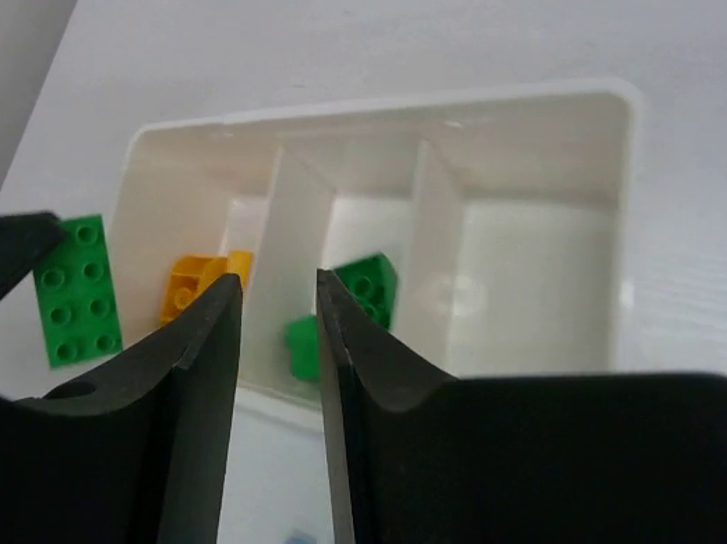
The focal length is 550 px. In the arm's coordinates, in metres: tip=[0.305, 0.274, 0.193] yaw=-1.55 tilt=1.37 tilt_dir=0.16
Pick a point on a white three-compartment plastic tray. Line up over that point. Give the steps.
White three-compartment plastic tray: at (491, 191)
Going straight down, the gripper lands at: (476, 373)
Offset right in the image ≈ 0.026 m
Offset up in the image ≈ 0.090 m
Image right, in the arm's axes = (cos(yaw), sin(yaw)) = (cos(-1.55), sin(-1.55)) = (0.021, -1.000)
Image up, in the arm's axes = (-sin(yaw), cos(yaw)) = (1.000, 0.021)
Move = offset right × image right + offset up × image up = 0.026 × (0.021, -1.000) + 0.090 × (1.000, 0.021) = (0.091, -0.024) m
Goal = tip + move = (0.305, 0.274) + (0.091, -0.024) = (0.396, 0.250) m
Length of the move = √(0.091² + (-0.024)²) = 0.094 m
Lined up before the move (within 0.02 m)? 0.094 ≥ 0.02, so no
